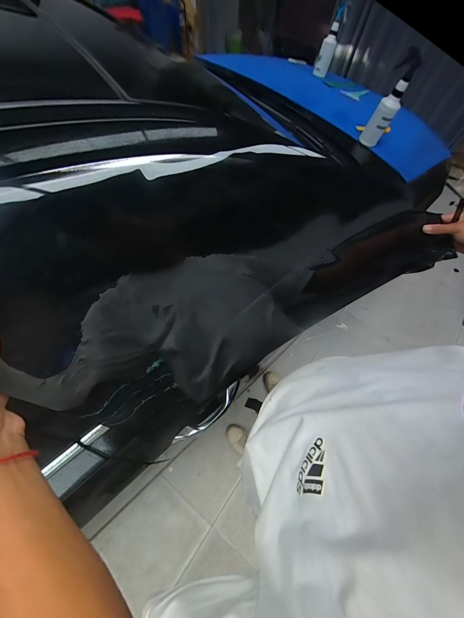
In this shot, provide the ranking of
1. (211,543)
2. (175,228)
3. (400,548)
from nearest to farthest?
(400,548) < (175,228) < (211,543)

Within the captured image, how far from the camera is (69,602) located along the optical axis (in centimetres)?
21.0

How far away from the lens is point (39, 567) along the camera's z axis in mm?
215

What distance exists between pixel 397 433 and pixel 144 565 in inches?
56.57

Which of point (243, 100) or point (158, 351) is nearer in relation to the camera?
point (158, 351)

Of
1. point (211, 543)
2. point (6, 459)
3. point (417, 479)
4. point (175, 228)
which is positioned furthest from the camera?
point (211, 543)

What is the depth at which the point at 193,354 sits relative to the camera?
0.633 m

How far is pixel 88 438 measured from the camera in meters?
0.464

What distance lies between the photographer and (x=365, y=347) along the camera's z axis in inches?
67.01

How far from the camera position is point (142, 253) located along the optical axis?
3.046ft

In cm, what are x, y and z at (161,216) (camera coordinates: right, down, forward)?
(-23.7, -31.2, 78.2)

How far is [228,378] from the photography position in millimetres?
650

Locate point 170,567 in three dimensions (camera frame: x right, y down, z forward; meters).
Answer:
(-0.278, 1.159, 1.045)

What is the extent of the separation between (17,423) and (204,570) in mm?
1322

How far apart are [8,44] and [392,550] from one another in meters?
1.860

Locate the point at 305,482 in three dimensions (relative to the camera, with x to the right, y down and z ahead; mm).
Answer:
(70, 166, 222)

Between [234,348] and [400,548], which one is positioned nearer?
[400,548]

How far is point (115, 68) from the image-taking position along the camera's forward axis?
35.97 inches

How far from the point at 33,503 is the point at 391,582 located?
317 millimetres

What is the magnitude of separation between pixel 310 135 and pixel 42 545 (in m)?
1.358

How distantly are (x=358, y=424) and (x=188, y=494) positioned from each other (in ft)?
4.497

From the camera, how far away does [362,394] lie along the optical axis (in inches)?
9.99
